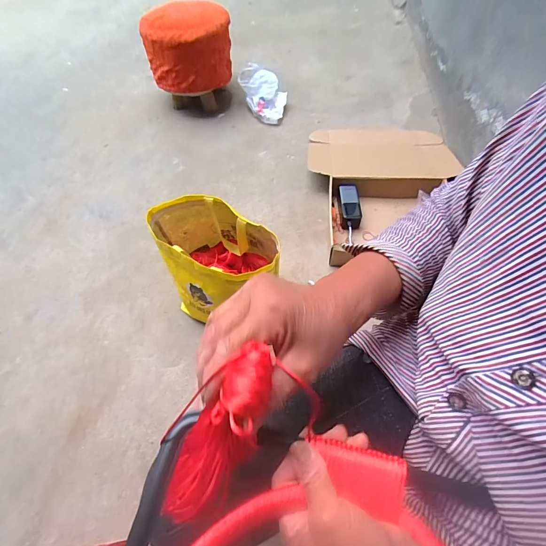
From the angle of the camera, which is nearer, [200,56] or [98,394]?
[98,394]

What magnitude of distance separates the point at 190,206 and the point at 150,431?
492mm

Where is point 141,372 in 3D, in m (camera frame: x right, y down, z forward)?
(-0.309, 0.233, 0.806)

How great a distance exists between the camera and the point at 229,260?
849 millimetres

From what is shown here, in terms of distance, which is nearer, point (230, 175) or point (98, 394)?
point (98, 394)

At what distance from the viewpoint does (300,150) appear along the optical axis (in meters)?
1.16

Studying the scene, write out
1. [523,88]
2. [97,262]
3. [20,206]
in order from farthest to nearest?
1. [20,206]
2. [97,262]
3. [523,88]

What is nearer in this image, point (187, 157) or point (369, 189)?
point (369, 189)

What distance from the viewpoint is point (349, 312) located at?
0.944 feet

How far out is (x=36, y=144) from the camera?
1247 mm

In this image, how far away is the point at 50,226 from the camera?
3.410 ft

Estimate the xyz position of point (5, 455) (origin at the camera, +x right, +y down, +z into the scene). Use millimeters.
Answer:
(-558, 382, 719)

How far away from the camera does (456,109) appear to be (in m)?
1.04

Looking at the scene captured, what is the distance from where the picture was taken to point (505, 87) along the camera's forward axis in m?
0.81

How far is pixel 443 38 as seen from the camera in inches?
44.21

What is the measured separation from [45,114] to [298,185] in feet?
3.31

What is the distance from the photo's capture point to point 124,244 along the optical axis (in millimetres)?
993

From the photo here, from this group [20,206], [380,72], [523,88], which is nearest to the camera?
[523,88]

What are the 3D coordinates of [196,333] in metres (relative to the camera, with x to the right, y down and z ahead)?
(-0.189, 0.150, 0.847)

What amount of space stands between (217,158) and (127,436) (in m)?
0.86

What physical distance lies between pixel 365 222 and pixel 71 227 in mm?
879

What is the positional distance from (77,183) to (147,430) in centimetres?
84.5

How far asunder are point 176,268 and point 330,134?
30.11 inches
